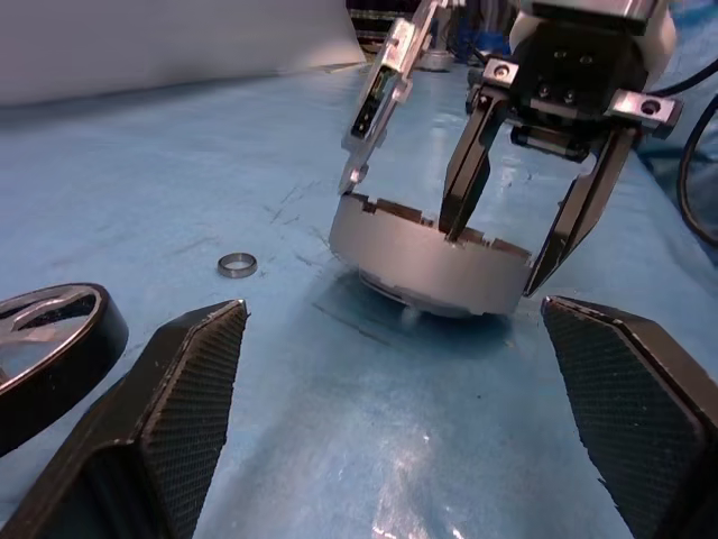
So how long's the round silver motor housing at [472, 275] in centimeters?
It's 8.8 cm long.
